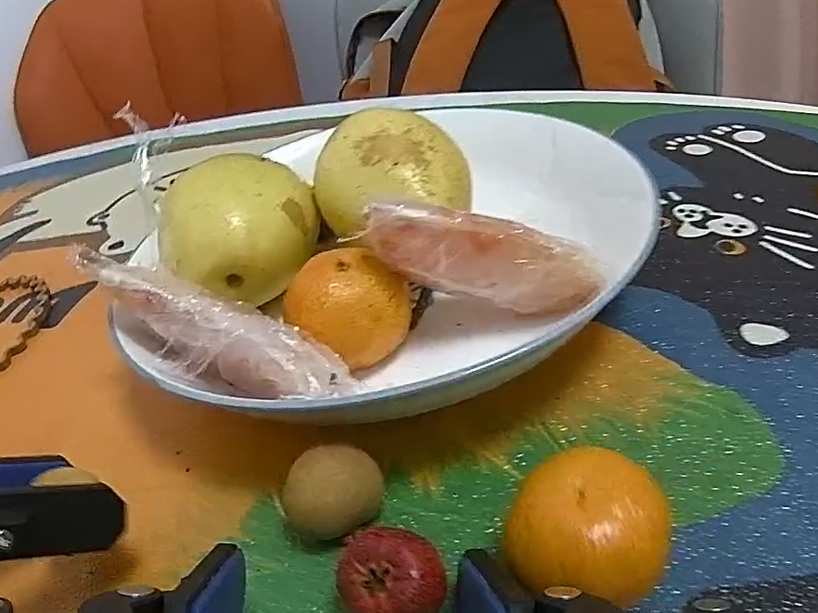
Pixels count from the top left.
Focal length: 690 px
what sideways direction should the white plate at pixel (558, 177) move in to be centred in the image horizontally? Left
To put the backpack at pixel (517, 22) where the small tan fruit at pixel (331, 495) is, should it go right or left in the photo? Left
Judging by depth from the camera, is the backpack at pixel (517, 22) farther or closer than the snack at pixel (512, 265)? Farther
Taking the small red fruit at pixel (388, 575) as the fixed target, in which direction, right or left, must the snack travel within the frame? Left
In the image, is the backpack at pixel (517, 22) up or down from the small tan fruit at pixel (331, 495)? Up
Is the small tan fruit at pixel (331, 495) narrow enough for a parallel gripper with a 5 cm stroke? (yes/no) Yes
